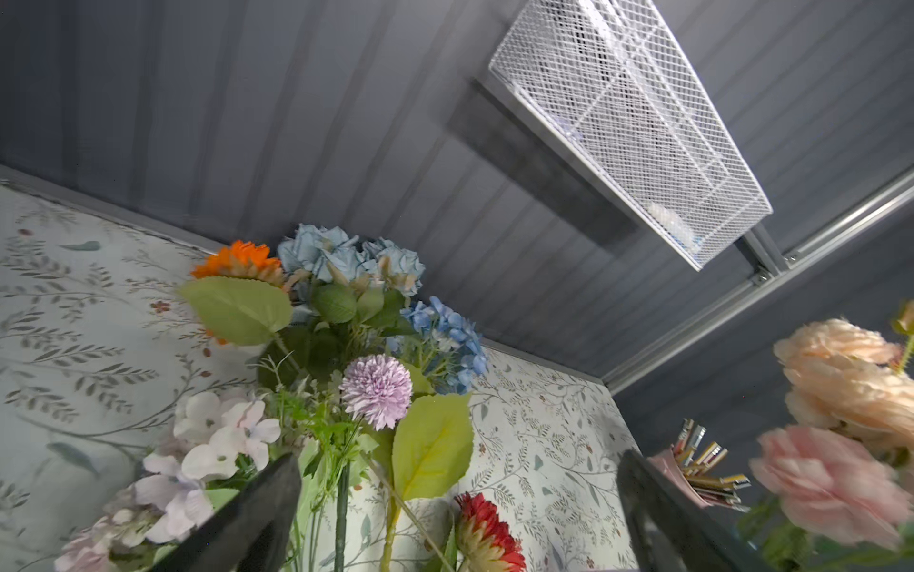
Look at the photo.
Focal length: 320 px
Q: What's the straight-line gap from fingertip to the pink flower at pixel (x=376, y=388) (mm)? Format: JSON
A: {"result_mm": 201}
